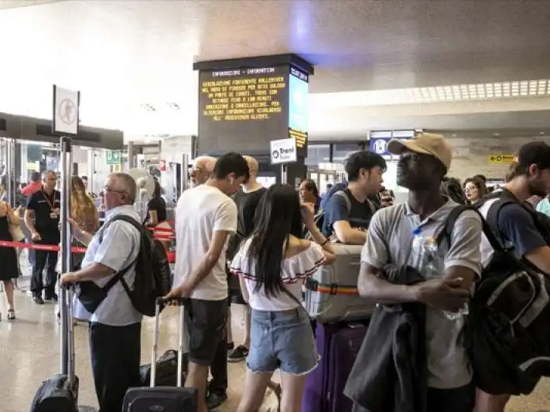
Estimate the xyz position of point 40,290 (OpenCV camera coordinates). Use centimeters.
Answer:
(-317, 114, 743)

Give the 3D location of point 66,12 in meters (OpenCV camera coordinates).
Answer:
(-2.02, -1.87, 5.33)

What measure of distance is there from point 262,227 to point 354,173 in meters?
1.09

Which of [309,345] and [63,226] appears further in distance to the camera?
[63,226]

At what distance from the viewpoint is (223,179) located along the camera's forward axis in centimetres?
342

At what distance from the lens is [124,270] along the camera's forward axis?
126 inches

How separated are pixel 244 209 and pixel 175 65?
4223mm

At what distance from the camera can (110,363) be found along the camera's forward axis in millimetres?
3200

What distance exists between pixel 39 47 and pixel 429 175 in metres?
6.30

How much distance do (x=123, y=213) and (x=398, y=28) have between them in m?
3.84

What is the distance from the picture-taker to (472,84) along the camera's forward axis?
30.7ft

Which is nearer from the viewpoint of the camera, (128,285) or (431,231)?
(431,231)

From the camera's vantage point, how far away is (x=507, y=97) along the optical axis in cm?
1135

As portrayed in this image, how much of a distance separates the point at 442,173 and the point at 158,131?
53.8 ft

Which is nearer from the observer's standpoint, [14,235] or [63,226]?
[63,226]

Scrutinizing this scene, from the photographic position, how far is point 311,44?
648 centimetres

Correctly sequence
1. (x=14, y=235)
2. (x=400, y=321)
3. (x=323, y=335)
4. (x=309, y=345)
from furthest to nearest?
1. (x=14, y=235)
2. (x=323, y=335)
3. (x=309, y=345)
4. (x=400, y=321)

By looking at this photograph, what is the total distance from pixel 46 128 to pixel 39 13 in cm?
267

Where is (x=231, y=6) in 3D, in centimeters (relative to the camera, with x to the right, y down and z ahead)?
(-40, -182, 507)

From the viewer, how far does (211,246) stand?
317cm

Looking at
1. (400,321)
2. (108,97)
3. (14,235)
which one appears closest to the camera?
(400,321)

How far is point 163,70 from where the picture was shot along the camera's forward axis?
829 centimetres

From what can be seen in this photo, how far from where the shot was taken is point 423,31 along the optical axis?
5.85 metres
